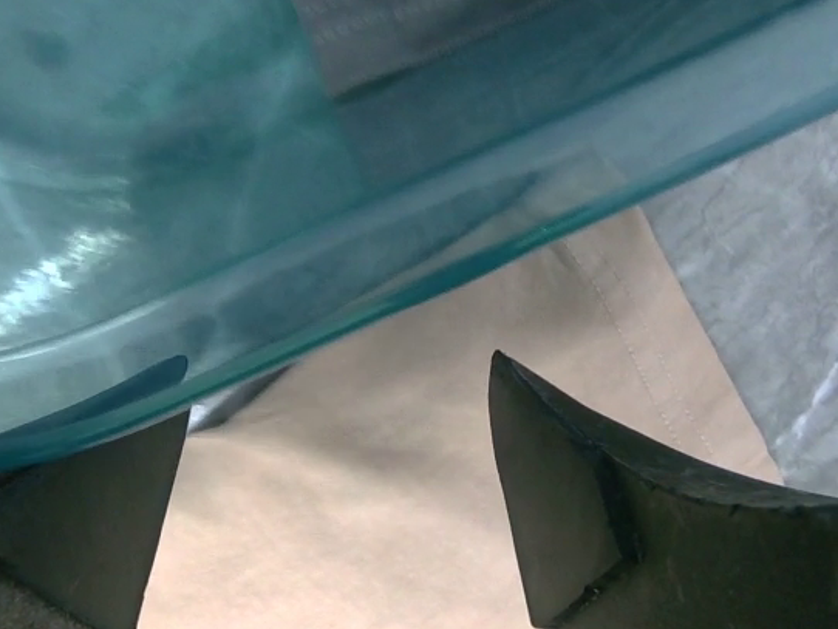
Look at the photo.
[request] fingers to the tan cloth located at <337, 538> how far
(A) 41 mm (B) 61 mm (C) 90 mm
[reply] B
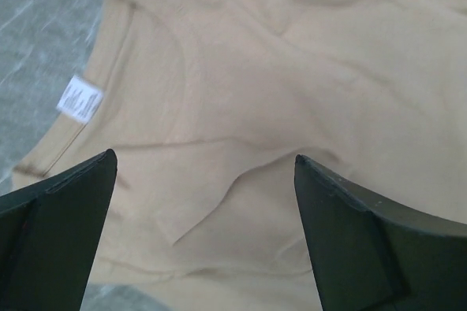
[request] fingers to the tan shirt located at <250, 50> how far
(A) 510 mm (B) 259 mm (C) 1006 mm (D) 131 mm
[reply] D
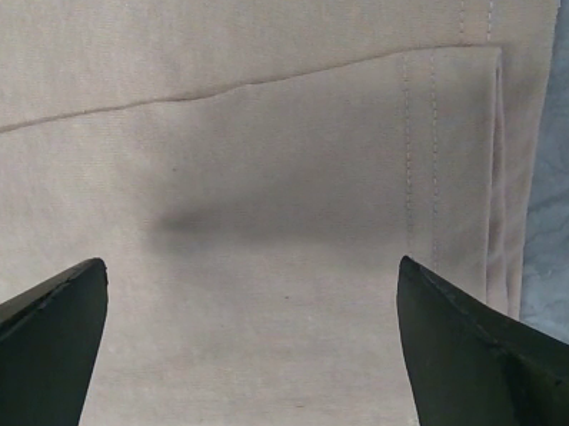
[request] fingers to the tan cloth located at <7, 22> how far
(A) 175 mm (B) 94 mm
[reply] B
